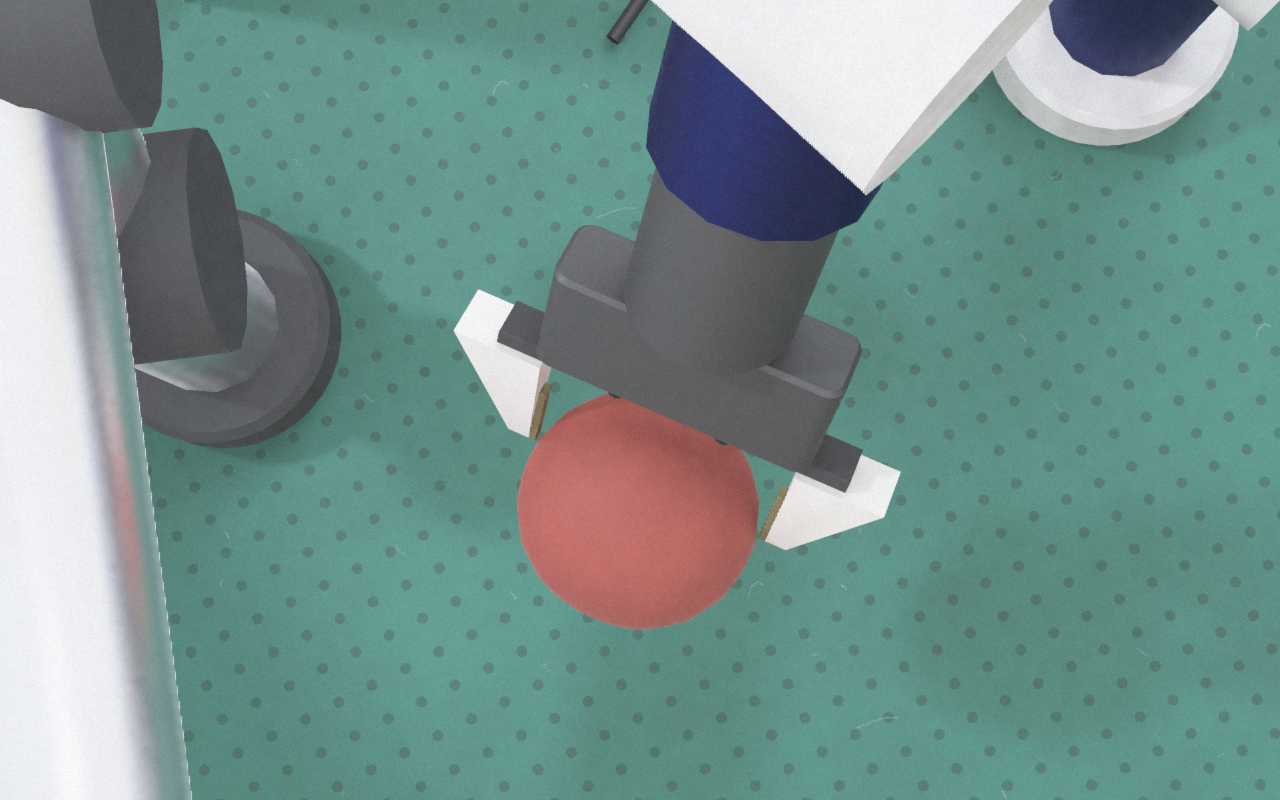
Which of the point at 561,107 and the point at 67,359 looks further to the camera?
the point at 561,107

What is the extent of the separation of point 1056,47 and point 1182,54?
0.052 meters

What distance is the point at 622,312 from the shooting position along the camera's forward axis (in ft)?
1.588

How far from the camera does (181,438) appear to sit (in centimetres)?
72.9

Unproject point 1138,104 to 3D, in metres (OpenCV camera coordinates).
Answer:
(0.207, -0.123, 0.736)

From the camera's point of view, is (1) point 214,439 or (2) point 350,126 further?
(2) point 350,126

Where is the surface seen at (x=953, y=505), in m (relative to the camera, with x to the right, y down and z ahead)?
(0.133, 0.045, 0.753)

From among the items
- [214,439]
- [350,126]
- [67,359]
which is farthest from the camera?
[350,126]

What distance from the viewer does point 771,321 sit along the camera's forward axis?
1.498 feet

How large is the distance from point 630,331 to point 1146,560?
1.149ft

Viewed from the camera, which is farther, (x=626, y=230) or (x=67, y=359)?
(x=626, y=230)

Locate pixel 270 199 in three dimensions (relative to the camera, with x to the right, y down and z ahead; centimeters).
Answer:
(-16.1, -8.7, 77.2)

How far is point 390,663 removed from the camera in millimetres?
749

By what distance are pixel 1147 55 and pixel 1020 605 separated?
232mm

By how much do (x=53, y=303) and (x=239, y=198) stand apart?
11.19 inches

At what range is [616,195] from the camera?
77.0cm

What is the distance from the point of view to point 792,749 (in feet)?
2.438

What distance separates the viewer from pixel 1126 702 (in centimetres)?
74.3

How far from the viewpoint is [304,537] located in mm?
756

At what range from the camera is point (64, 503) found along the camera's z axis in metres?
0.500

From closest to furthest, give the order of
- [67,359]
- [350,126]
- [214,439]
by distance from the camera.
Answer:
[67,359], [214,439], [350,126]

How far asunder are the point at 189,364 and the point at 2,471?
16.8 cm

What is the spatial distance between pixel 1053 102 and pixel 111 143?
1.291 ft
